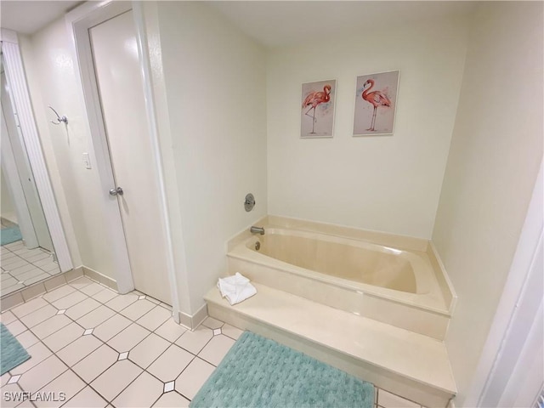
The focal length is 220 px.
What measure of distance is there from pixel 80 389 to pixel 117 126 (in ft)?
5.16

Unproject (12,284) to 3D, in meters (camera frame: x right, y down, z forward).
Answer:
(-2.15, 0.67, 1.79)

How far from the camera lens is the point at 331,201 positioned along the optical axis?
2.06 metres

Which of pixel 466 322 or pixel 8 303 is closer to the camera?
pixel 466 322

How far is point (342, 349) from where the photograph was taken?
1.21 meters

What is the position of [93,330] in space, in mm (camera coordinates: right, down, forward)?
(-1263, 891, 1527)

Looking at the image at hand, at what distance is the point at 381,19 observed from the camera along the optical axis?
1.44 m

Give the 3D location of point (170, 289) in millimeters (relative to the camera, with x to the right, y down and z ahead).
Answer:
(-754, 634, 1606)

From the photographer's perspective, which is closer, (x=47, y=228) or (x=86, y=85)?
(x=86, y=85)

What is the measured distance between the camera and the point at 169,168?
1271 millimetres

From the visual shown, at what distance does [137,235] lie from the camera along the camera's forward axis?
1.72 m

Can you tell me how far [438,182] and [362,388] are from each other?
1473 mm

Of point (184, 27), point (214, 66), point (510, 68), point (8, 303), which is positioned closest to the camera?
point (510, 68)

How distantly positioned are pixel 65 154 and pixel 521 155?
277 centimetres

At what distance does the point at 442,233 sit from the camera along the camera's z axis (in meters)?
1.49

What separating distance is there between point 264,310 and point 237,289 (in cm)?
27

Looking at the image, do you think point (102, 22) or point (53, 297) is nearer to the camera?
point (102, 22)

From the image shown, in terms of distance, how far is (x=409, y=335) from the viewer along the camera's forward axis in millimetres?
1283

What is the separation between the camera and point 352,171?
189 cm

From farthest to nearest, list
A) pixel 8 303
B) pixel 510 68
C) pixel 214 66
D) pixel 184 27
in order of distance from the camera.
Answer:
pixel 8 303, pixel 214 66, pixel 184 27, pixel 510 68

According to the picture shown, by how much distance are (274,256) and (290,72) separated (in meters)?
1.71

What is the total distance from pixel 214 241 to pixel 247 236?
420 millimetres

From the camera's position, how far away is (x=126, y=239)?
5.88 ft
